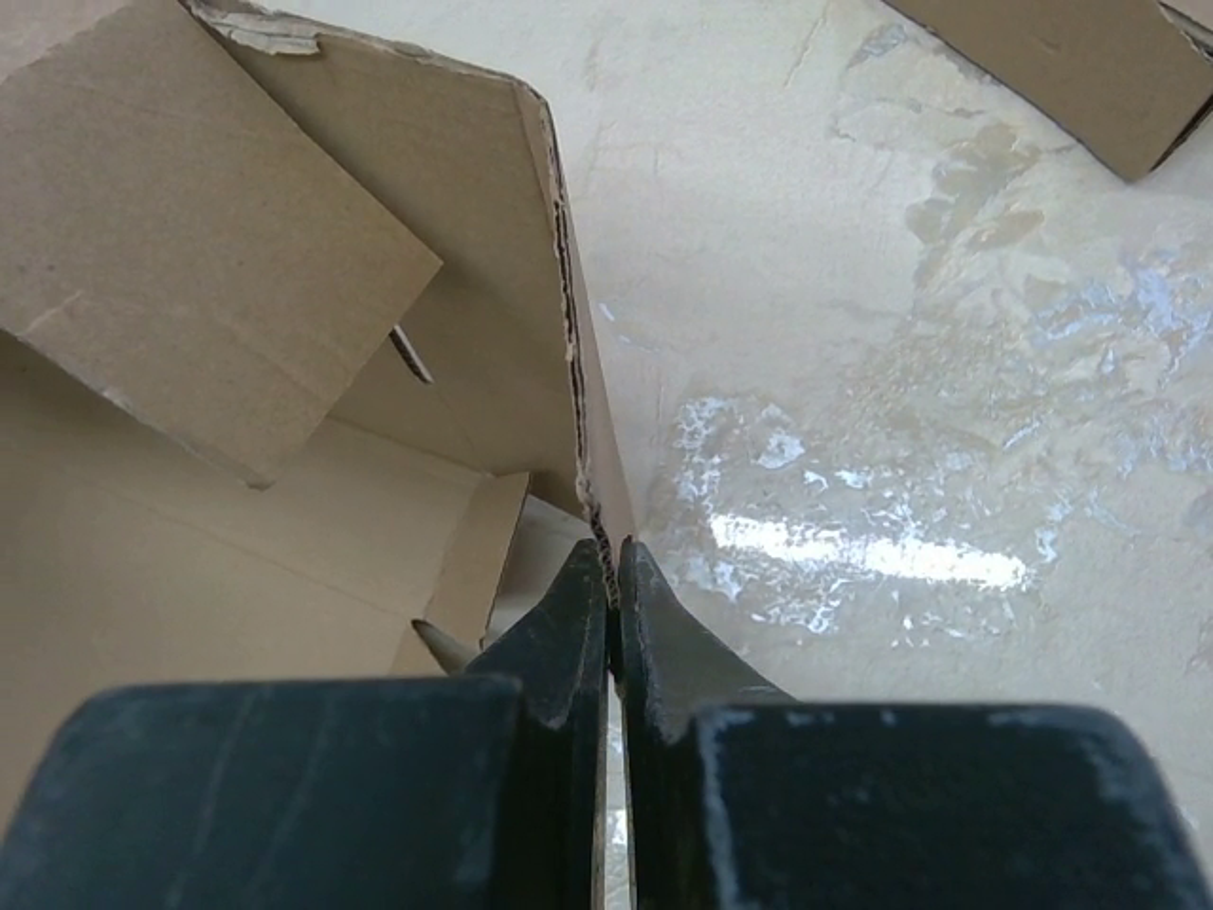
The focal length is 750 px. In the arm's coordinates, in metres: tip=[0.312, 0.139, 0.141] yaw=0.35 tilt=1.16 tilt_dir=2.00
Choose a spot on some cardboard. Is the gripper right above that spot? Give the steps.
Cardboard: at (1119, 71)
Spot straight below the gripper: (681, 609)
Offset right in the image ≈ 0.155 m
Offset up in the image ≈ 0.170 m
Image right, in the arm's axes = (cos(yaw), sin(yaw)) = (cos(0.35), sin(0.35)) = (0.939, 0.343)
Image up, in the arm's axes = (-sin(yaw), cos(yaw)) = (-0.343, 0.939)
Move = offset right × image right + offset up × image up = 0.155 × (0.939, 0.343) + 0.170 × (-0.343, 0.939) = (0.087, 0.213) m
New position = tip + move = (0.312, 0.139) + (0.087, 0.213) = (0.399, 0.352) m
Length of the move = √(0.087² + 0.213²) = 0.230 m
Lined up (within 0.02 m)? 0.230 ≥ 0.02, so no
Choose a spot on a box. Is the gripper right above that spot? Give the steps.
Box: at (300, 355)
Spot straight below the gripper: (681, 609)
Offset right in the image ≈ -0.044 m
Offset up in the image ≈ 0.028 m
Image right, in the arm's axes = (cos(yaw), sin(yaw)) = (cos(0.35), sin(0.35)) = (0.939, 0.343)
Image up, in the arm's axes = (-sin(yaw), cos(yaw)) = (-0.343, 0.939)
Move = offset right × image right + offset up × image up = -0.044 × (0.939, 0.343) + 0.028 × (-0.343, 0.939) = (-0.051, 0.011) m
New position = tip + move = (0.312, 0.139) + (-0.051, 0.011) = (0.261, 0.150) m
Length of the move = √((-0.051)² + 0.011²) = 0.052 m
Lined up (within 0.02 m)? 0.052 ≥ 0.02, so no
